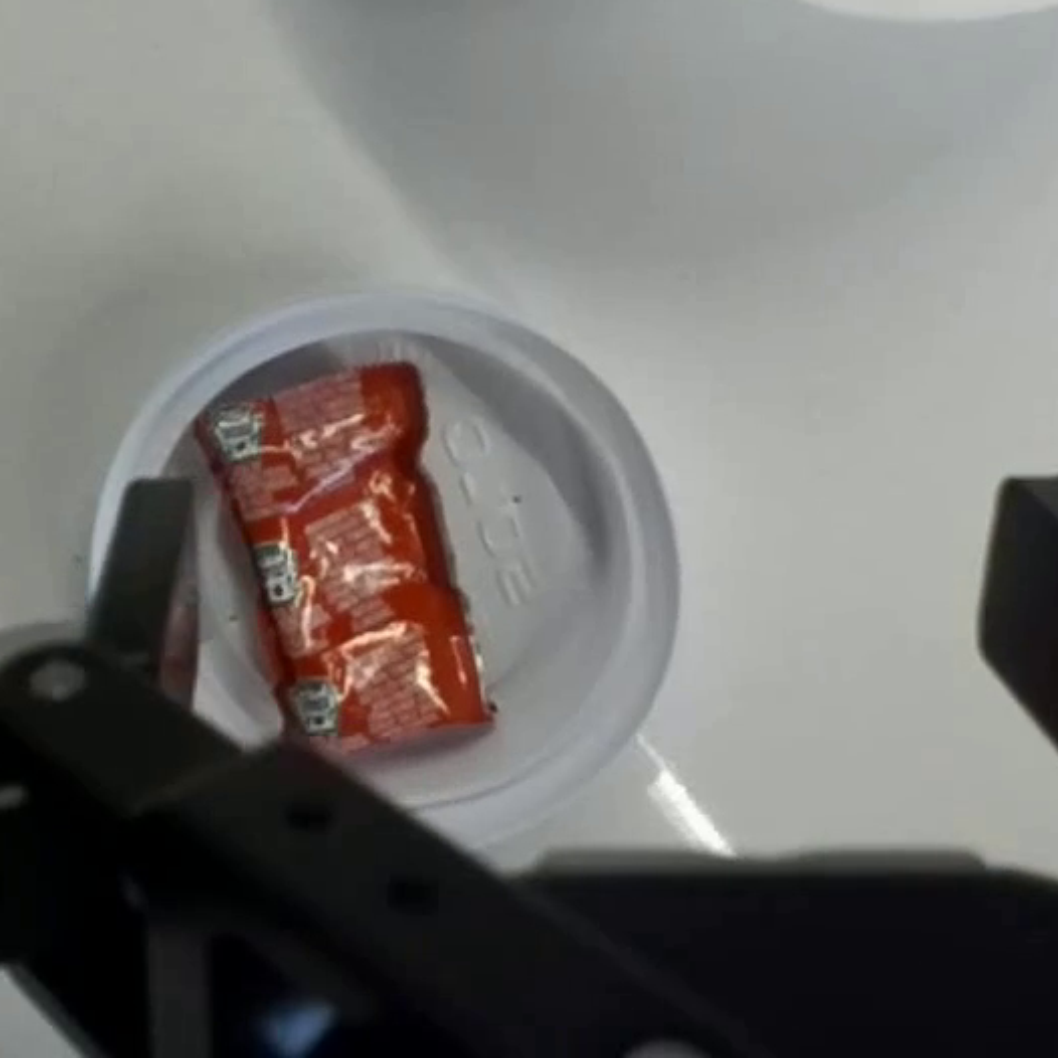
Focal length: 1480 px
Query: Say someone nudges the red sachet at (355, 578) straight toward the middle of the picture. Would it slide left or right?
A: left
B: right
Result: B
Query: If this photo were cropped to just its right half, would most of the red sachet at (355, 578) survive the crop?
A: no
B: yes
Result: A
